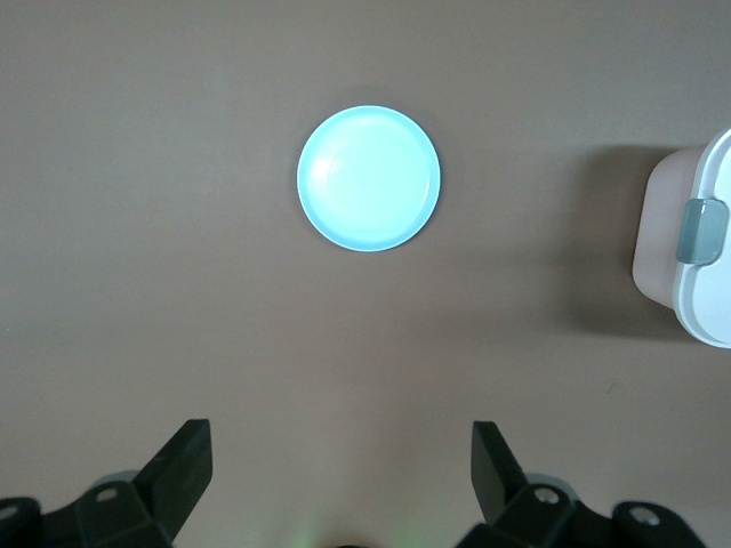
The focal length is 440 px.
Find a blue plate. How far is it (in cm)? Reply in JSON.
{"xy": [369, 162], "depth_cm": 58.0}
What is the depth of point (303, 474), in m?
0.671
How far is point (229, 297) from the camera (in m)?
0.626
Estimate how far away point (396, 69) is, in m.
0.565
